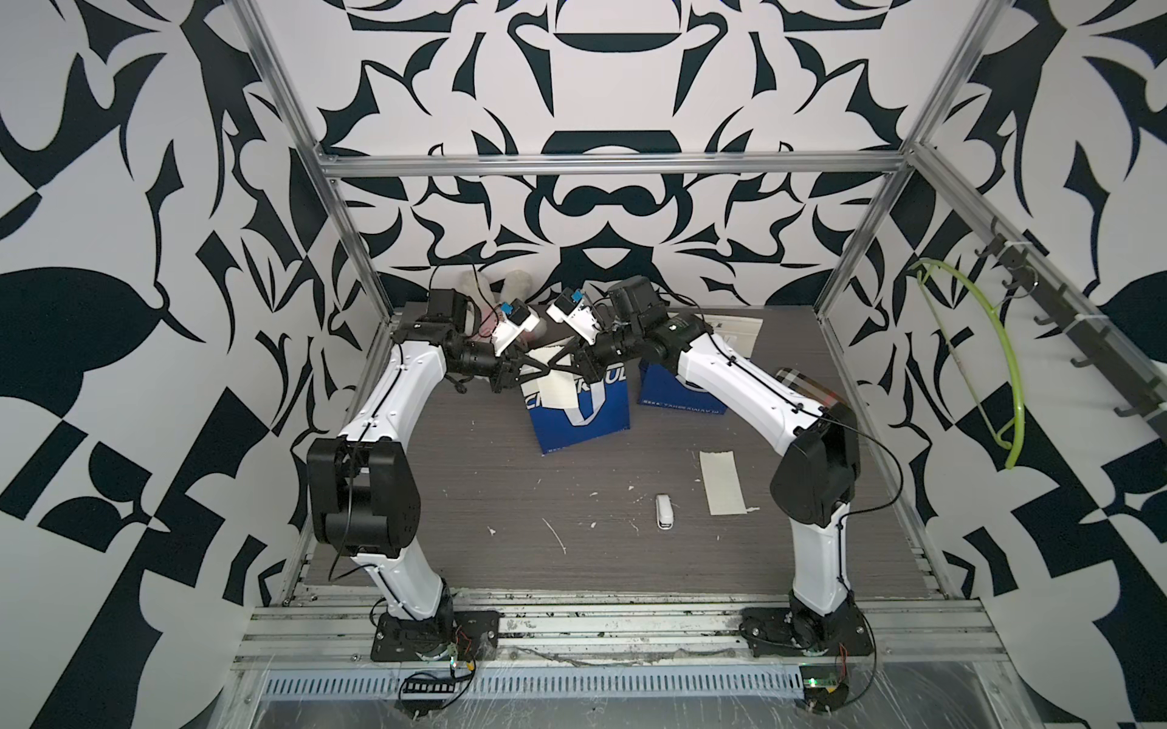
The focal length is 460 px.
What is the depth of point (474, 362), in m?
0.732
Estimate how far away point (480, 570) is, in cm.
81.8
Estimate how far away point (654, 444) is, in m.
0.983
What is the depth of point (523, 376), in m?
0.786
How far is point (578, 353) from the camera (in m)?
0.708
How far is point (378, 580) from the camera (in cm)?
55.1
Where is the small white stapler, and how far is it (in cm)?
(665, 518), 84.7 cm
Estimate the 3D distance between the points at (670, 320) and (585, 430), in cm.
32.1
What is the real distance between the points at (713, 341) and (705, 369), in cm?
4.6
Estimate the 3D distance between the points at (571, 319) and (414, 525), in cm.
36.5
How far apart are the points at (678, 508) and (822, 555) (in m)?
0.329
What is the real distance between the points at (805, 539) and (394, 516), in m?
0.494
